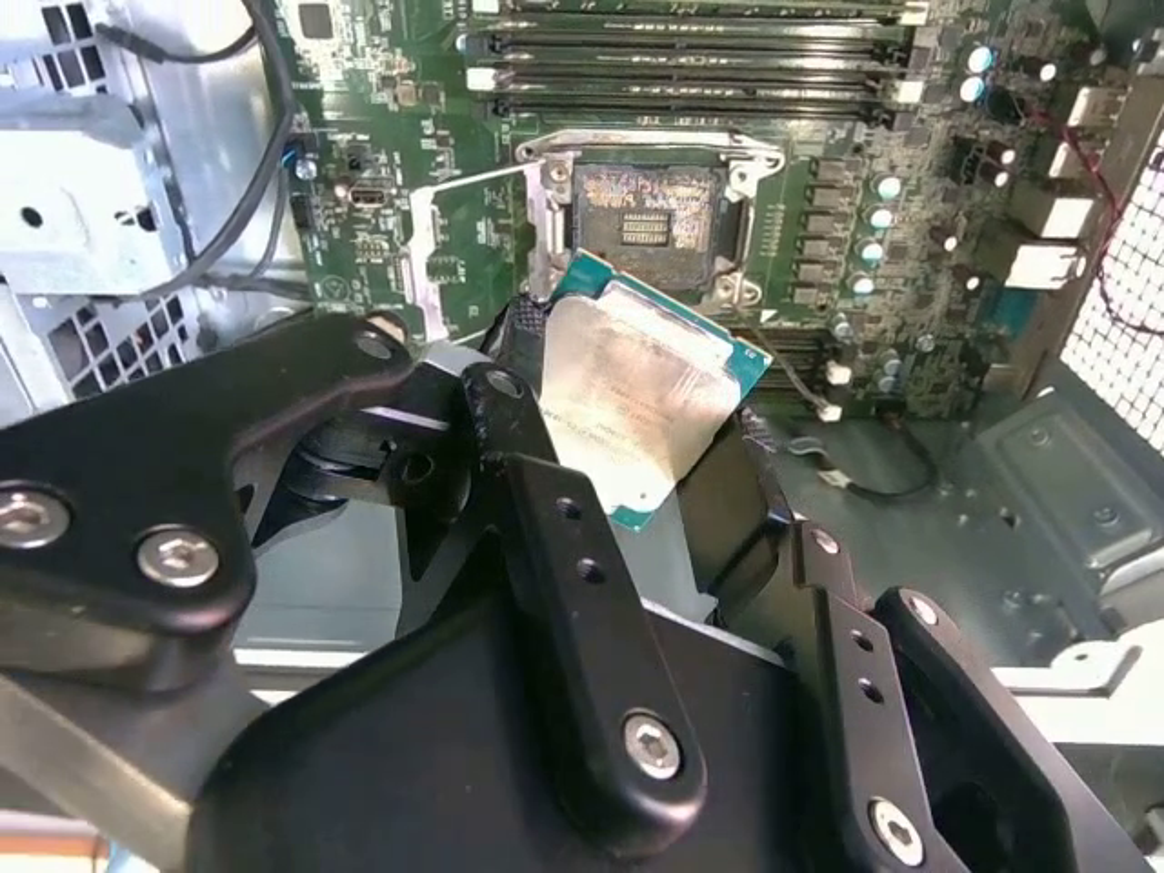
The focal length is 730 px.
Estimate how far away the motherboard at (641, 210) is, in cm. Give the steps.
Physical span ~ 30.5 cm
Edges: (291, 210), (1101, 210)
Apparent span = 1101 - 291 = 810 px
Distance = focal length * physical span / apparent span = 730 * 30.5 / 810 = 27.5 cm
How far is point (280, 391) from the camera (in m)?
0.09
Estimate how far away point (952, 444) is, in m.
0.31
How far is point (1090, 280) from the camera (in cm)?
26.4
